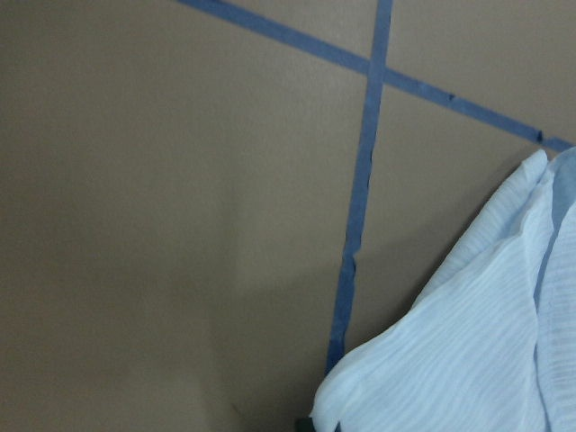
More than 4 inches between the camera and the surface at (x=140, y=232)?
yes
Work out how far the surface at (x=58, y=130) is from the camera's viewpoint. No need to be exact.
7 inches
Is the camera more than 13 inches away from the surface at (x=121, y=406)?
no
Compute the depth of the surface at (x=265, y=349) in camera coordinates. No need to be exact.
8 inches
